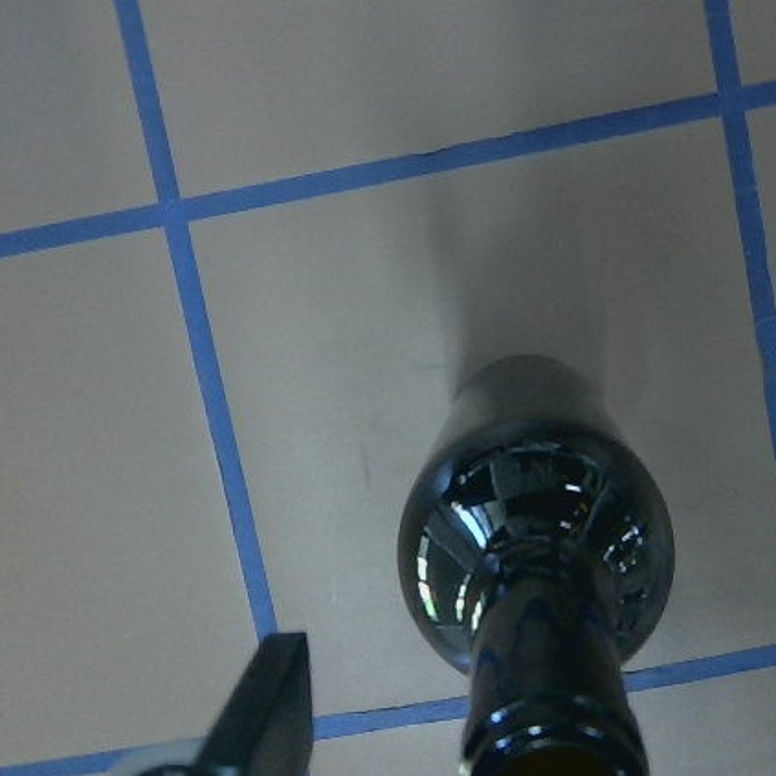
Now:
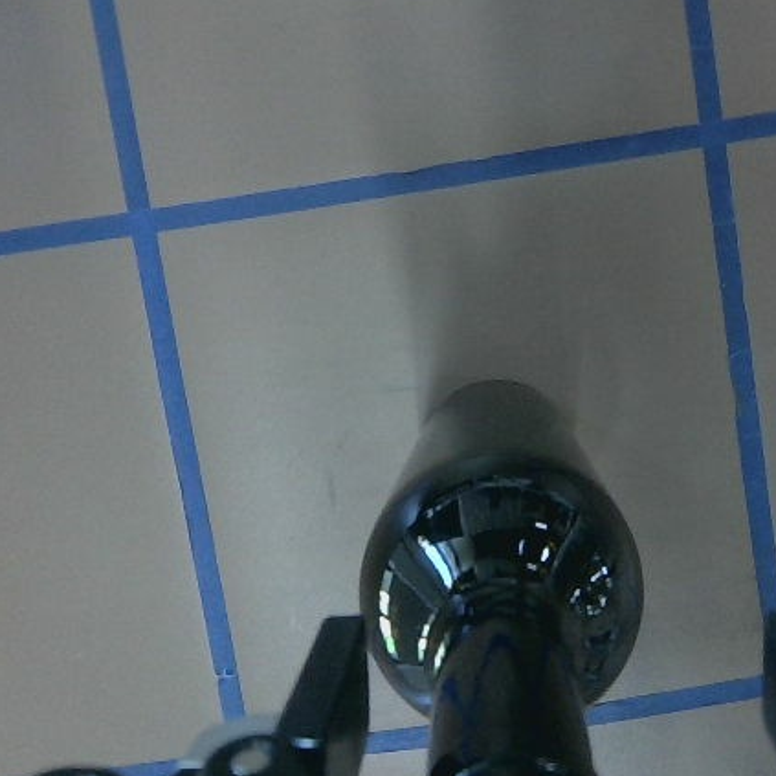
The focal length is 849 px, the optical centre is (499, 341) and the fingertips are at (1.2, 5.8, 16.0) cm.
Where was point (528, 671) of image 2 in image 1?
[563, 626]
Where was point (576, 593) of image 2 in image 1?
[609, 550]
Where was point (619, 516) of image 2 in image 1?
[648, 478]
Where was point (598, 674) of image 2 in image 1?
[632, 631]
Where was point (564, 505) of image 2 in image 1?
[594, 467]
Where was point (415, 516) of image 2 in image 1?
[448, 482]
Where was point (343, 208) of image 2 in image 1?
[370, 190]
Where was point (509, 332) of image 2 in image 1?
[535, 308]
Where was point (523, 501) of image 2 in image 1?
[554, 465]
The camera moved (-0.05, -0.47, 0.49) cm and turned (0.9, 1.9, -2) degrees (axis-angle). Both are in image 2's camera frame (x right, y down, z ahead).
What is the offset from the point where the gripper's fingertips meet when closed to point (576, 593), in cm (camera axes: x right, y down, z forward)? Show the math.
Match in image 1: (609, 550)
Lens distortion: small
With the camera's turn undone = (609, 550) rotated by (-0.9, -1.9, 2) degrees = (573, 567)
Parallax in y = 567 - 593 = -26 px
Pixels from centre = 567 - 341 = 226 px
Depth = (focal length * move down - pixels from centre * move ahead) / parallax = (849 * (-0.47) - 226 * 0.49) / (-26) = (-399.03 - 110.74) / (-26) = -509.77 / (-26) = 19.6 cm
Right of the camera = (x - centre x) * depth / focal length = (576 - 499) * 19.6 / 849 = 1.8 cm
Down from the camera = (y - centre y) * depth / focal length = (593 - 341) * 19.6 / 849 = 5.8 cm
Offset = (right, down, depth) - fingertips = (1.8, 5.8, 19.6) - (1.2, 5.8, 16.0) = (0.6, 0.0, 3.6) cm
Between the fingers? no
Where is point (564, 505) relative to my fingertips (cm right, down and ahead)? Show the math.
Match in image 1: (594, 467)
Lens distortion: small
With the camera's turn undone = (594, 467) rotated by (-0.9, -1.9, 2) degrees = (561, 483)
Parallax in y = 483 - 505 = -22 px
Pixels from centre = 483 - 341 = 142 px
Depth = (focal length * move down - pixels from centre * move ahead) / parallax = (849 * (-0.47) - 142 * 0.49) / (-22) = (-399.03 - 69.58) / (-22) = -468.61 / (-22) = 21.3 cm
Right of the camera = (x - centre x) * depth / focal length = (564 - 499) * 21.3 / 849 = 1.6 cm
Down from the camera = (y - centre y) * depth / focal length = (505 - 341) * 21.3 / 849 = 4.1 cm
Offset = (right, down, depth) - fingertips = (1.6, 4.1, 21.3) - (1.2, 5.8, 16.0) = (0.4, -1.7, 5.3) cm
Between the fingers? no
